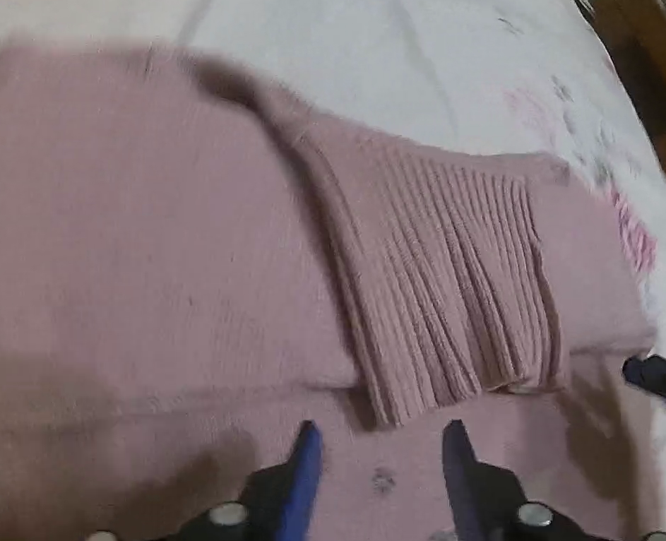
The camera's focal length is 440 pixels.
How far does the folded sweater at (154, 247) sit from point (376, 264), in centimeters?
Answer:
9.4
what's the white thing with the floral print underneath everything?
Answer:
It's a white floral-print cloth, probably a bedsheet.
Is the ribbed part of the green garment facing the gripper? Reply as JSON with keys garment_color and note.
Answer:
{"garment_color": "dusty pink", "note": "the garment with the ribbed part is pink, not green"}
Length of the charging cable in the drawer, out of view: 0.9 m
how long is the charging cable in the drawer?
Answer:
0.9 m
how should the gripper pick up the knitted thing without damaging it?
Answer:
Pinch a fold of the fabric gently and lift slowly so the knit doesn't snag or stretch.
